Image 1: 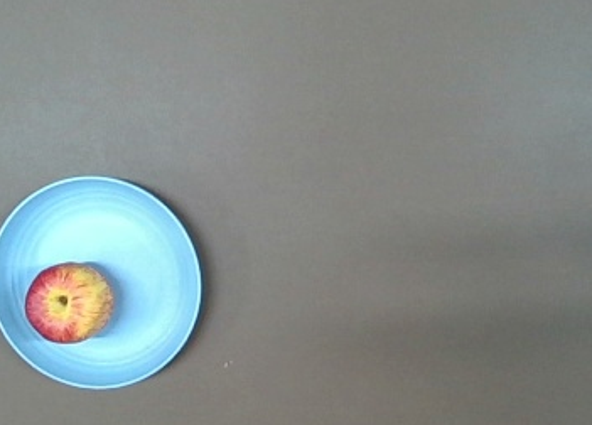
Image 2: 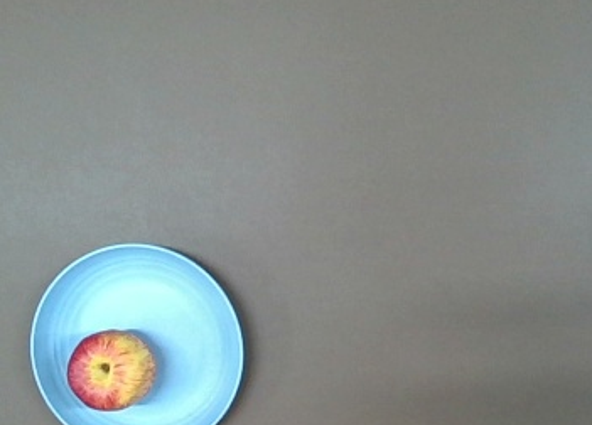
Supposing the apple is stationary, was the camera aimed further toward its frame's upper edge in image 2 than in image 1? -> Yes
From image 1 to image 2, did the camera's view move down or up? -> Up
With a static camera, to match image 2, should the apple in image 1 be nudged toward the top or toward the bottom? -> Toward the bottom
